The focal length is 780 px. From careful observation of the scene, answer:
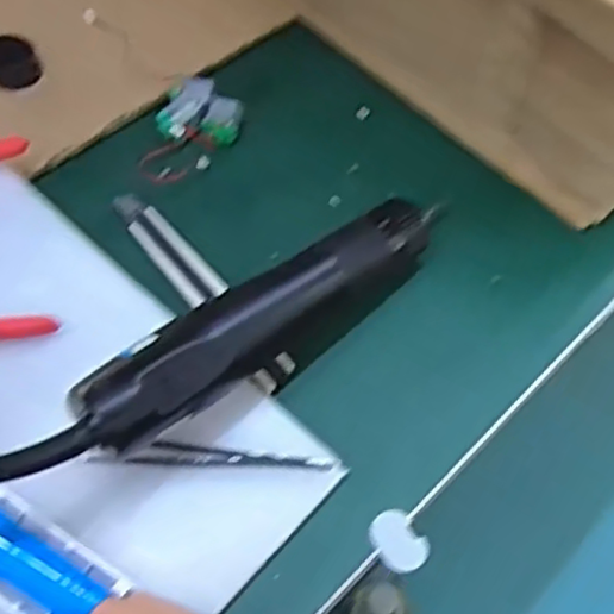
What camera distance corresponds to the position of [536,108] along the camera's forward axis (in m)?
0.426

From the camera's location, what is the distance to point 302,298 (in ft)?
1.237

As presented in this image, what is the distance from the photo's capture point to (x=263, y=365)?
0.366m

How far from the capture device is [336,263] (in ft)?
1.275

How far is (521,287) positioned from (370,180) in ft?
0.353

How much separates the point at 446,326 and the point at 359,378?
0.057m

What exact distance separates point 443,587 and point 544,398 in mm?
341

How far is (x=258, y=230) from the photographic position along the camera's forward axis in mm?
428

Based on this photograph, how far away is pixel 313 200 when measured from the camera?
0.445 metres

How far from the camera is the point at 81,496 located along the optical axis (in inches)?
13.89

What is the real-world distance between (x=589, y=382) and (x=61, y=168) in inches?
38.47

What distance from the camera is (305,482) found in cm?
35.8

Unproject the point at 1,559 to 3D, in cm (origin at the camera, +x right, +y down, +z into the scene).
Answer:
(-12.1, 10.2, 32.6)

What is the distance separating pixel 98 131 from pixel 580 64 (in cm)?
26.8

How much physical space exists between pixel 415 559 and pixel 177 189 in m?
0.237

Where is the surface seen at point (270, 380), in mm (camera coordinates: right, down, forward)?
(-17, 36, 384)

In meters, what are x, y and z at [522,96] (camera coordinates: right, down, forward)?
(0.119, -0.116, 0.428)

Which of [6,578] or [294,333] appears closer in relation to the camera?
[6,578]

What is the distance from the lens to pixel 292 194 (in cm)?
44.4

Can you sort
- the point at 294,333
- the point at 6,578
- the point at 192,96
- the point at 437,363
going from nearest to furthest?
the point at 6,578 < the point at 294,333 < the point at 437,363 < the point at 192,96

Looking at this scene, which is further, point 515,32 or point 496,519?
point 496,519

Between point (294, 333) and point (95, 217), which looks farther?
point (95, 217)

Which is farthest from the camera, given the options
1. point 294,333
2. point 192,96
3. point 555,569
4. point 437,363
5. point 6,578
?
point 555,569
